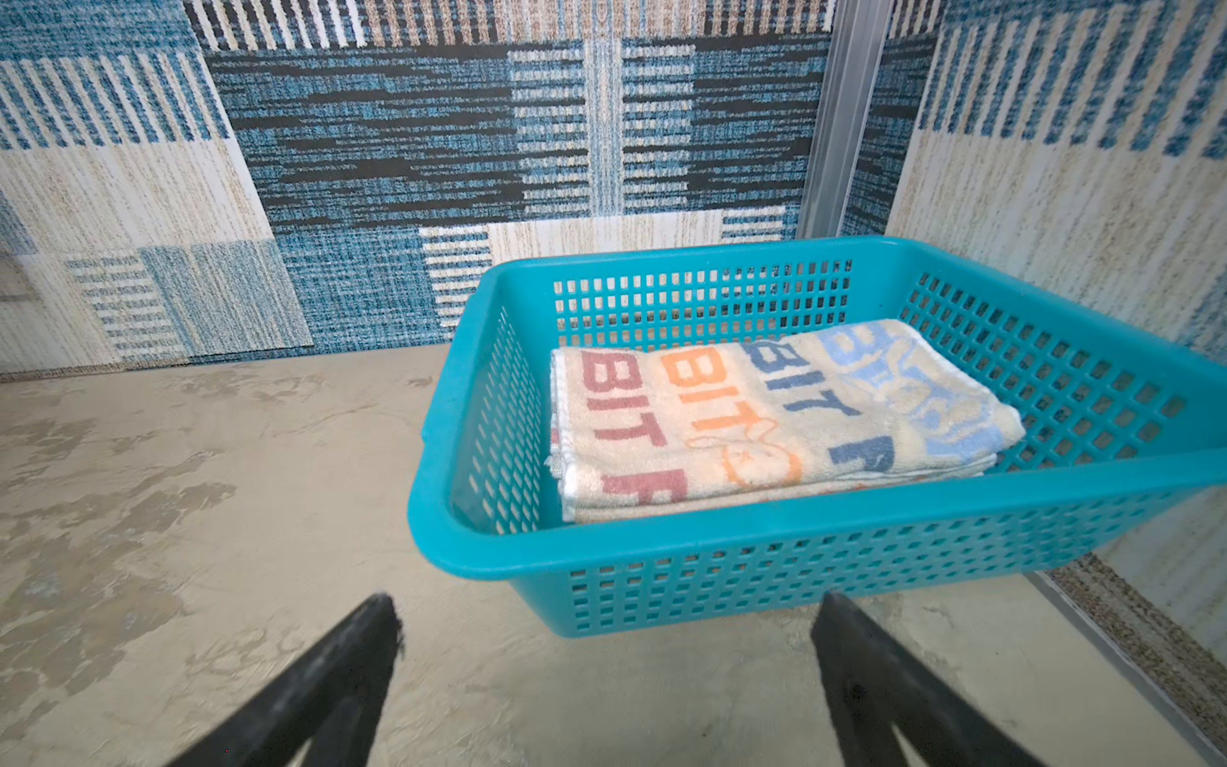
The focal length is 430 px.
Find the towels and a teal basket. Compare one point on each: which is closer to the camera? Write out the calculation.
Towels: at (764, 419), depth ≈ 26.7 cm
Teal basket: at (730, 531), depth ≈ 13.1 cm
Compare the depths: 13.1 < 26.7
Answer: teal basket
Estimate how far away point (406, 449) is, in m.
0.329
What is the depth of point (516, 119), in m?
0.414
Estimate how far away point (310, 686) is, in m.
0.069
